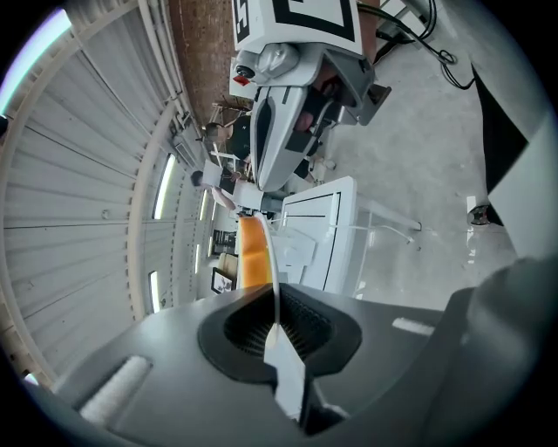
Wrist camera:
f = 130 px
In camera coordinates, the spot at pixel (253, 192) has a depth of 5 feet.
The distance between the lens and the spot at pixel (221, 152) is 9 feet.
The actual distance between the spot at pixel (198, 166) and the spot at pixel (196, 255) is close to 10 feet.
Measured point to point, the spot at pixel (173, 208) and the spot at pixel (253, 192) are 9 feet apart.
Measured in 3D, the distance from the spot at pixel (221, 152) to the spot at pixel (164, 181) is 5 feet.
Comparing the spot at pixel (196, 255) and the spot at pixel (164, 181), the more distant object is the spot at pixel (196, 255).
Of the spot at pixel (173, 208) and the spot at pixel (198, 166), the camera is farther from the spot at pixel (198, 166).
